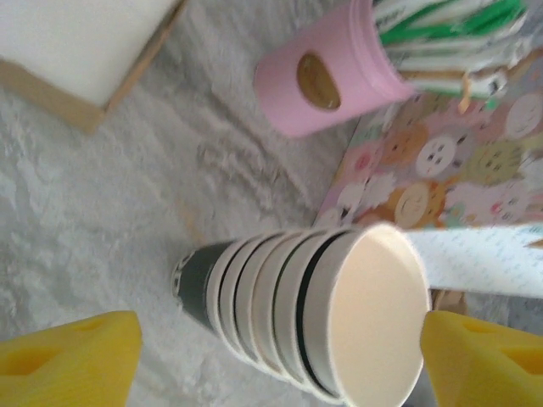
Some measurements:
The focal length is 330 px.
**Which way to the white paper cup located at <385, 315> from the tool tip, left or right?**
Right.

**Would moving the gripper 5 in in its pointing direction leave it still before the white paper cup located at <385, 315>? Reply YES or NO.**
NO.

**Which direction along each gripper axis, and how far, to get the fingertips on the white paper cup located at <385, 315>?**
2.2 in right, 2.3 in down and 2.6 in forward.

